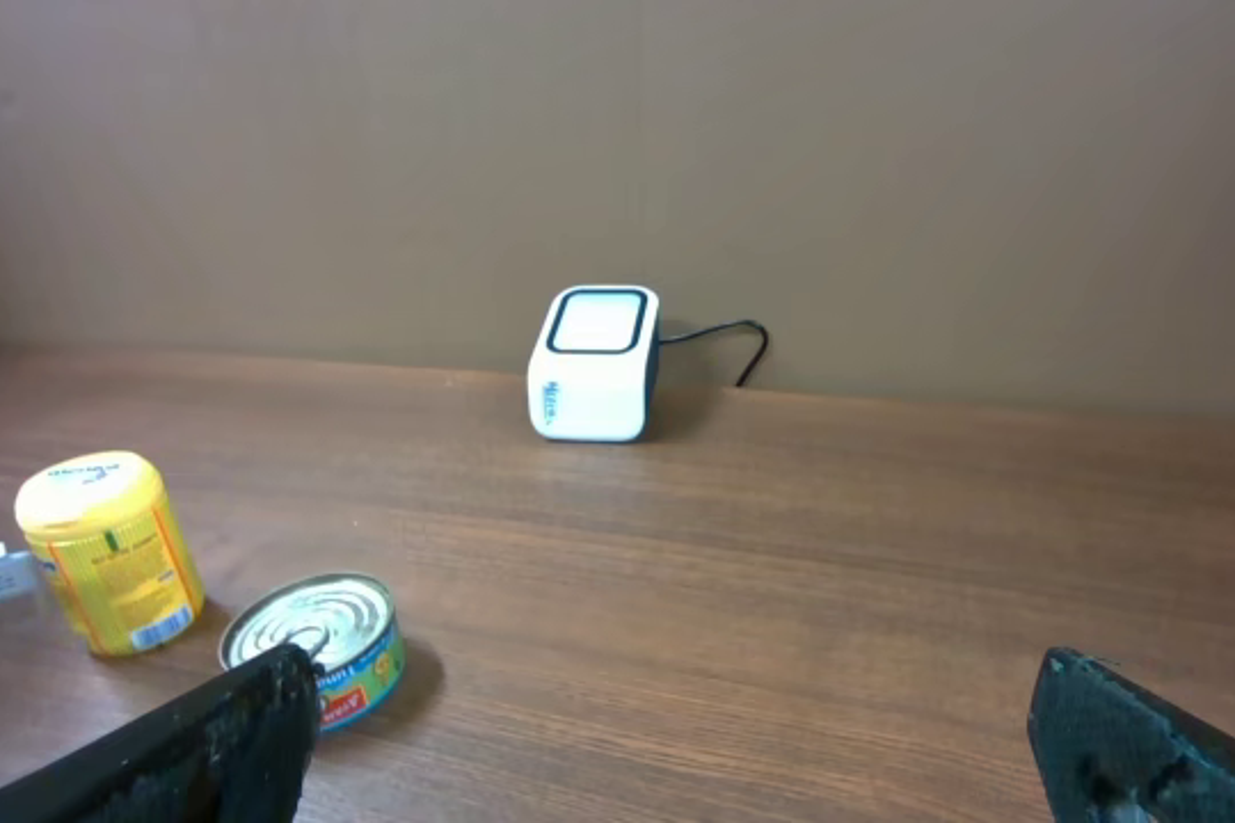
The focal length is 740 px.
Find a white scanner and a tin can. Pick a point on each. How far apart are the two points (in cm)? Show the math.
White scanner: at (593, 362), depth: about 54.9 cm
Tin can: at (94, 510), depth: about 33.6 cm
Offset in the image plane: about 22.1 cm
Depth offset = 54.9 - 33.6 = 21.3 cm
Distance = sqrt(offset in the image plane^2 + depth offset^2) = sqrt(22.1^2 + 21.3^2) = 30.7 cm
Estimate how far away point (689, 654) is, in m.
0.357
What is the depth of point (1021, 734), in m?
0.307
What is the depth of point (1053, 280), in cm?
56.0
